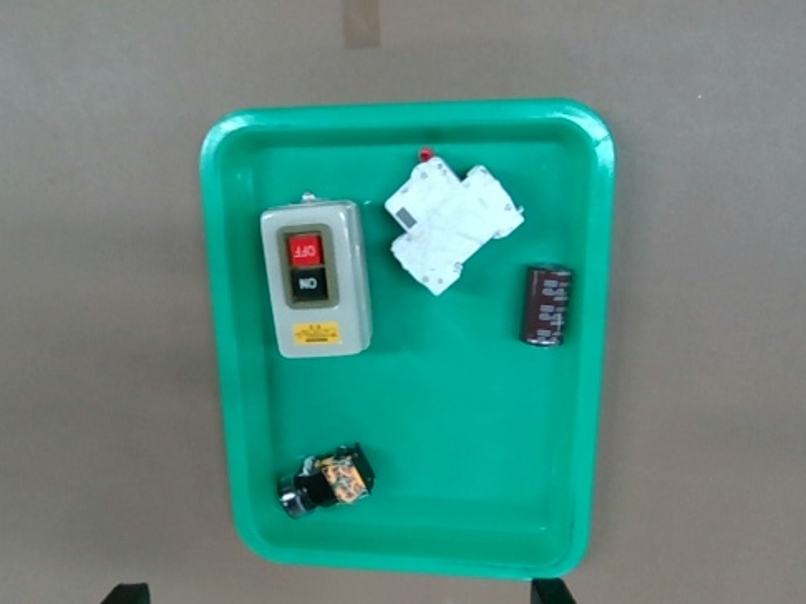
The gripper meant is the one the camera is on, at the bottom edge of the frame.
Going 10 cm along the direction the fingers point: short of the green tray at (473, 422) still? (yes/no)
Yes.

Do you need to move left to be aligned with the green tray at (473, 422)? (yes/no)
No.

